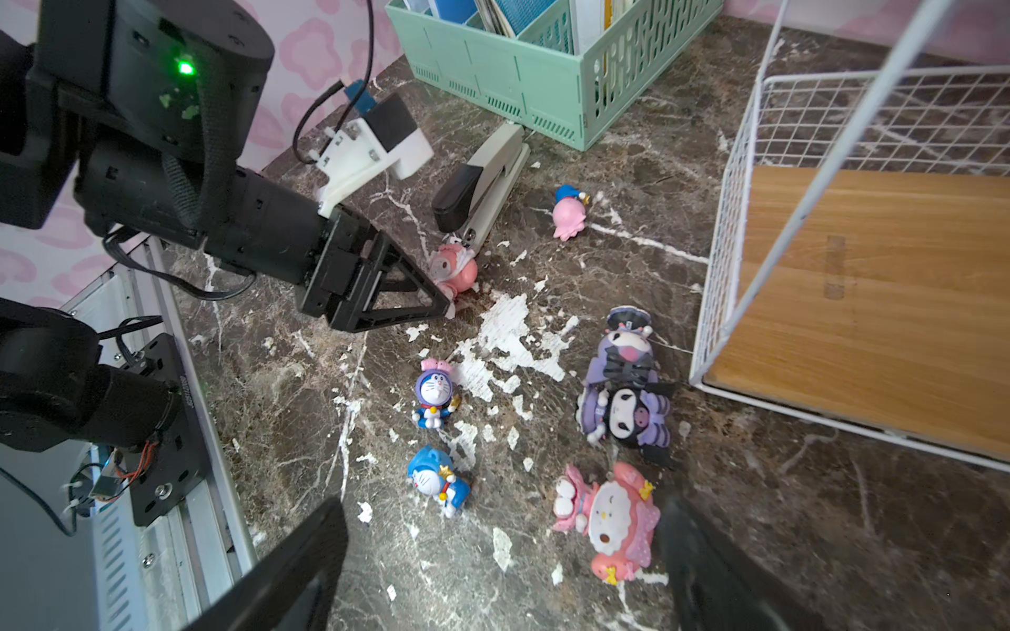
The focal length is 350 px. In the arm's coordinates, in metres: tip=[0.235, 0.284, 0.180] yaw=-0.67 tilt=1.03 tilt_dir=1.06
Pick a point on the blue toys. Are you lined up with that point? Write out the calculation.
Blue toys: at (434, 390)
Going straight down, the gripper lands at: (561, 534)
Offset right in the picture: about -0.090 m
Offset up in the picture: about 0.089 m
Picture right, in the arm's axes = (cos(yaw), sin(yaw)) = (cos(-0.67), sin(-0.67)) = (0.784, -0.621)
Picture up, in the arm's axes = (-sin(yaw), cos(yaw)) = (0.621, 0.784)
Move = offset right * picture right + offset up * picture up = -0.090 * (0.784, -0.621) + 0.089 * (0.621, 0.784) = (-0.015, 0.126) m
Target = tip + move = (0.235, 0.284) + (-0.015, 0.126) = (0.220, 0.410) m
Distance to move = sqrt((-0.015)^2 + 0.126^2) = 0.127 m
Lined up (within 0.02 m)? 0.127 >= 0.02, so no
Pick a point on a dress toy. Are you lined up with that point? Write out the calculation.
Dress toy: at (606, 519)
Going straight down, the gripper lands at: (561, 534)
Offset right in the picture: about 0.028 m
Offset up in the picture: about 0.007 m
Picture right, in the arm's axes = (cos(yaw), sin(yaw)) = (cos(-0.67), sin(-0.67)) = (0.784, -0.621)
Picture up, in the arm's axes = (-sin(yaw), cos(yaw)) = (0.621, 0.784)
Move = offset right * picture right + offset up * picture up = 0.028 * (0.784, -0.621) + 0.007 * (0.621, 0.784) = (0.026, -0.012) m
Target = tip + move = (0.235, 0.284) + (0.026, -0.012) = (0.261, 0.272) m
Distance to move = sqrt(0.026^2 + (-0.012)^2) = 0.029 m
Lined up (within 0.02 m)? 0.029 >= 0.02, so no
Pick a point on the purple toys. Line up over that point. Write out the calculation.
Purple toys: at (622, 383)
Going straight down, the gripper lands at: (561, 534)
Offset right in the picture: about 0.049 m
Offset up in the picture: about 0.085 m
Picture right, in the arm's axes = (cos(yaw), sin(yaw)) = (cos(-0.67), sin(-0.67)) = (0.784, -0.621)
Picture up, in the arm's axes = (-sin(yaw), cos(yaw)) = (0.621, 0.784)
Move = offset right * picture right + offset up * picture up = 0.049 * (0.784, -0.621) + 0.085 * (0.621, 0.784) = (0.091, 0.036) m
Target = tip + move = (0.235, 0.284) + (0.091, 0.036) = (0.326, 0.320) m
Distance to move = sqrt(0.091^2 + 0.036^2) = 0.098 m
Lined up to begin with (within 0.02 m)? 0.098 >= 0.02, so no
